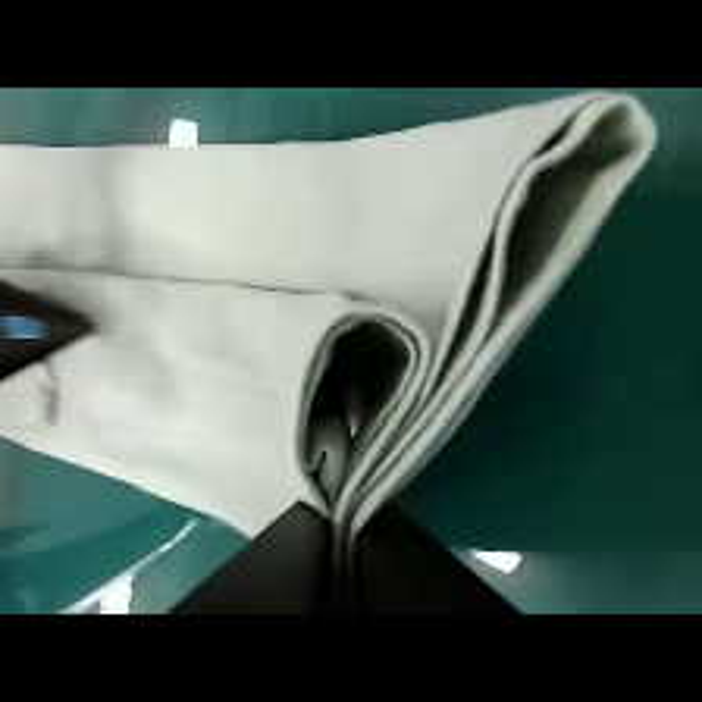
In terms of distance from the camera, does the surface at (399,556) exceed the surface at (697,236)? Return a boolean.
false

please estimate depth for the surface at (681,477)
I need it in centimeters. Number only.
20.6

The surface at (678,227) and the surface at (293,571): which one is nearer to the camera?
surface at (293,571)

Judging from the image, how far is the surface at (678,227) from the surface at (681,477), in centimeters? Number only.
7.1

